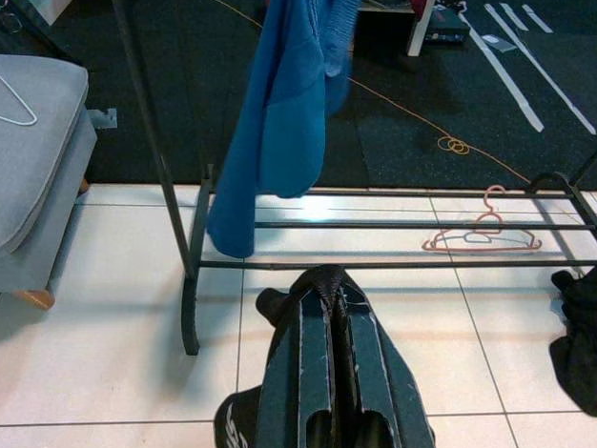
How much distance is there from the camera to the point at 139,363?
2.653ft

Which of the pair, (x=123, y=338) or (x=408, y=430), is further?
(x=123, y=338)

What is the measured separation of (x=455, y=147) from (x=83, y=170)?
44.55 inches

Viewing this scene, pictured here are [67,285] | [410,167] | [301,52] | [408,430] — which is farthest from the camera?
[410,167]

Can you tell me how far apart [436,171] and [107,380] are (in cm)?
106.9

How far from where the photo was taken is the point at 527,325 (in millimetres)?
951

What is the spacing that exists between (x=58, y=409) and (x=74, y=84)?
0.66 metres

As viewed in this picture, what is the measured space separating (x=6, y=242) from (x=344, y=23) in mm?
589

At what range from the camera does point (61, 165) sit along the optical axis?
0.78 metres

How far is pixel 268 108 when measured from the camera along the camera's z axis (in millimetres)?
449

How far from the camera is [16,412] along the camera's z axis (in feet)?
2.42

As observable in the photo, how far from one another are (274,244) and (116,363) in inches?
17.60

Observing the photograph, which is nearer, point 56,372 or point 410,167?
point 56,372

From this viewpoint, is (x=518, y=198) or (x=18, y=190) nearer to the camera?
(x=18, y=190)

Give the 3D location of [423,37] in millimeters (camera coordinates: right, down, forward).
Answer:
(532, -790, 1637)

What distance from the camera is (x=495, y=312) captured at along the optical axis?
3.161ft

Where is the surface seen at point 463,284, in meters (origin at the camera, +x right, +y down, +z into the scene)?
(0.430, 0.158, 1.003)

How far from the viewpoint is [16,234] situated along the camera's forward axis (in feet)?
2.04

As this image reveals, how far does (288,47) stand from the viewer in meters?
0.40

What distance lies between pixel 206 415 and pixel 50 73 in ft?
2.53

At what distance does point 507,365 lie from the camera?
88.6 centimetres

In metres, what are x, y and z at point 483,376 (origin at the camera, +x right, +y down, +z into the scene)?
(0.418, 0.343, 0.867)

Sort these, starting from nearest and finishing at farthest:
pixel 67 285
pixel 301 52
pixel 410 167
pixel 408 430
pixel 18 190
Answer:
pixel 408 430
pixel 301 52
pixel 18 190
pixel 67 285
pixel 410 167
